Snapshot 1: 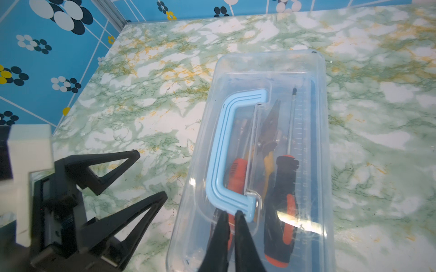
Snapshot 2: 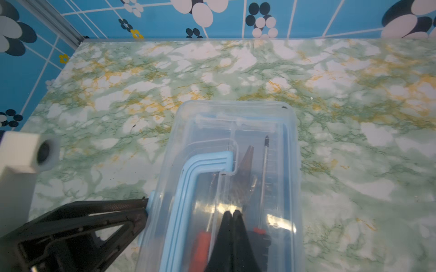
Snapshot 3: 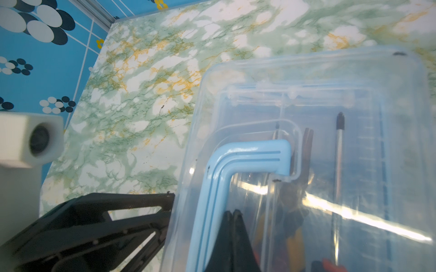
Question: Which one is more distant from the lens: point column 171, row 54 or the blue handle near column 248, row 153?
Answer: Point column 171, row 54

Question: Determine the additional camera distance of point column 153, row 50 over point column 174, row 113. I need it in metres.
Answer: 0.079 metres

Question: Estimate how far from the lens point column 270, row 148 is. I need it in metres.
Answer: 0.093 metres

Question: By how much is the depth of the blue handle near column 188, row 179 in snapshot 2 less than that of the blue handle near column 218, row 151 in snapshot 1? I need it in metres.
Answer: 0.057 metres

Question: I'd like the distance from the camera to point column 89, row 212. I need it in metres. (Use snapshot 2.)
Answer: 0.158 metres

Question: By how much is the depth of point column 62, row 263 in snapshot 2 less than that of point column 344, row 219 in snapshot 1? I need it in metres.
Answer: 0.099 metres

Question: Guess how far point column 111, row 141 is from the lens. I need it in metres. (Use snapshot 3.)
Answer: 0.339 metres

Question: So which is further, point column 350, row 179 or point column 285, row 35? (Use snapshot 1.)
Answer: Point column 285, row 35

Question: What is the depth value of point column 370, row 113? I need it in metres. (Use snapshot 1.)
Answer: 0.263 metres

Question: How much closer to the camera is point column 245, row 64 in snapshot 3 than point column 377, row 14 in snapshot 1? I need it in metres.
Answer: 0.066 metres

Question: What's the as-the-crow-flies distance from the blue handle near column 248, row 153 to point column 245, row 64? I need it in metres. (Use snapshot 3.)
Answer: 0.214 metres

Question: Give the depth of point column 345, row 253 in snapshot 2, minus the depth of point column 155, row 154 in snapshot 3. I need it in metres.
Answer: -0.078 metres

